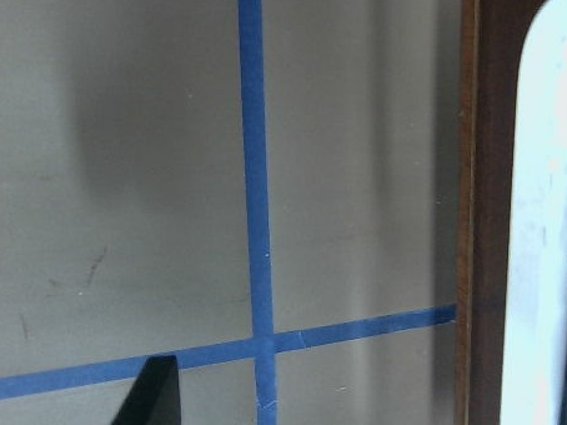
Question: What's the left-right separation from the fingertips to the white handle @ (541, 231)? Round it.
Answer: 4 centimetres to the right.

